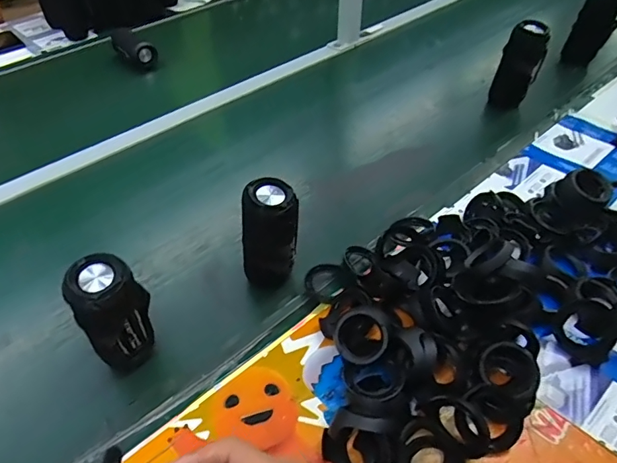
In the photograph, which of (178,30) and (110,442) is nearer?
(110,442)

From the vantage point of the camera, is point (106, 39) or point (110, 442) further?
point (106, 39)

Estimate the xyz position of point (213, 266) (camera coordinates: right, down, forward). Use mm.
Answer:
(-134, 49, 630)

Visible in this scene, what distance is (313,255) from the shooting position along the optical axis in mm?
924

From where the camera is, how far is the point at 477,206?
69.6cm

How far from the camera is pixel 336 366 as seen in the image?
517 mm

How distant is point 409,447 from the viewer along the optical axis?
42.9cm

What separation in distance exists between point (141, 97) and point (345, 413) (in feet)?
3.312

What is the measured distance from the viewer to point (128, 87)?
45.05 inches

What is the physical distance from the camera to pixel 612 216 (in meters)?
0.649

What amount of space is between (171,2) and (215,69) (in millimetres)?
300

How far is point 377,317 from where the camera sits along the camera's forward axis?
49.0cm

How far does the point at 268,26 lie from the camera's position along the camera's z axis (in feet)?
5.744

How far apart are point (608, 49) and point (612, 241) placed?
2.797 feet

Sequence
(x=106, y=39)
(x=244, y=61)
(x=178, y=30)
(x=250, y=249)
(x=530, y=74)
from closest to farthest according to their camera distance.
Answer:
(x=250, y=249) → (x=530, y=74) → (x=106, y=39) → (x=178, y=30) → (x=244, y=61)

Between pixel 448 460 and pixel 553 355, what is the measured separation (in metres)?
0.196

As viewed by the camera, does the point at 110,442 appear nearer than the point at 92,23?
Yes

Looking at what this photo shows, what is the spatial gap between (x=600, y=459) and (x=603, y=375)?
0.092 meters

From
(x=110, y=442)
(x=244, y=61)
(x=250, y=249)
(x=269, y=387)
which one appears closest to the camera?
(x=110, y=442)

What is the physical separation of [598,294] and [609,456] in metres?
0.188

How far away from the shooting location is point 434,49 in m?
1.106

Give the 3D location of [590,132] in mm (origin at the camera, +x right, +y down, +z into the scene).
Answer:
(487, -172, 848)

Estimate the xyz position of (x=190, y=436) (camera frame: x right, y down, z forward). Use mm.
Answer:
(-121, 209, 459)
